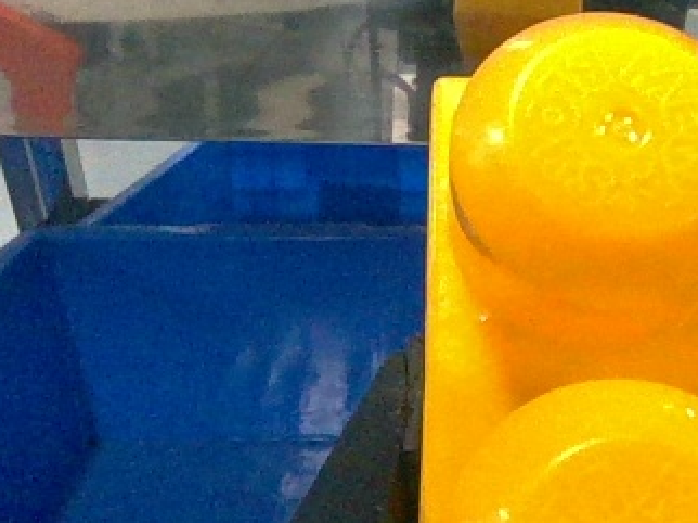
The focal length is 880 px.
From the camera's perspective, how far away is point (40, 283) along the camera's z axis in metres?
0.615

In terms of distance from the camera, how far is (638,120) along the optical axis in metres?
0.061

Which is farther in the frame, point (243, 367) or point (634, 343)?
point (243, 367)

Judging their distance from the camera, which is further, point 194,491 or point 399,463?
point 194,491

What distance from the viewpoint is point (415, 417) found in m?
0.073

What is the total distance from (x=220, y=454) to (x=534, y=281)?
0.620 meters

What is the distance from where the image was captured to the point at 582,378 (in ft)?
0.237

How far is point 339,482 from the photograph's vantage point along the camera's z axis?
7.3 centimetres

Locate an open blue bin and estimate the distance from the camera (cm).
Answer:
(89, 472), 65.7 cm

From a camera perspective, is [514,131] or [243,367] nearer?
[514,131]

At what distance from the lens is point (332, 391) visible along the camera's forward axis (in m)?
0.651

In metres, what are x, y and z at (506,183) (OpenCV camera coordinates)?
(0.011, -0.006, 0.062)

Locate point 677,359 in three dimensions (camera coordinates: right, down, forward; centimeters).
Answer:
(2.7, 0.8, 7.1)

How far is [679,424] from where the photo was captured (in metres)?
0.061

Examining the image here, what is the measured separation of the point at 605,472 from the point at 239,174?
1.031 metres

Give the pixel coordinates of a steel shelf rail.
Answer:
(417,20)

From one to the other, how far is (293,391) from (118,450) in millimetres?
135

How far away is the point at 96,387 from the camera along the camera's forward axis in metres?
0.668
